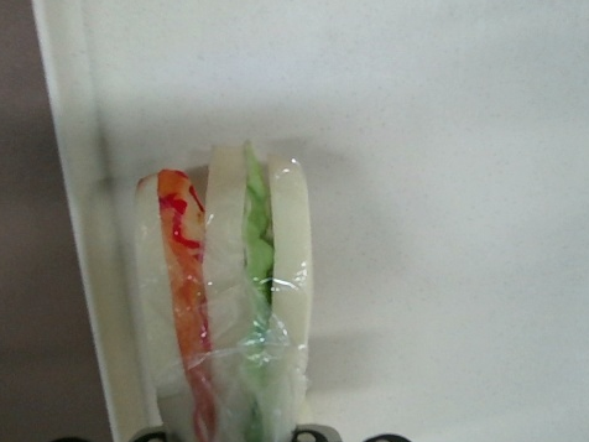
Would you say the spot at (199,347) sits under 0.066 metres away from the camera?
No.
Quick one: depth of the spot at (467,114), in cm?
17.5 centimetres.
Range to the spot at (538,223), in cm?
18.8 centimetres.
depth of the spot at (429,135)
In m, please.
0.177 metres.
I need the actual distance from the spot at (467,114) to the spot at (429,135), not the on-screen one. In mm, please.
16 millimetres.
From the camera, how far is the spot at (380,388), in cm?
20.7 centimetres.
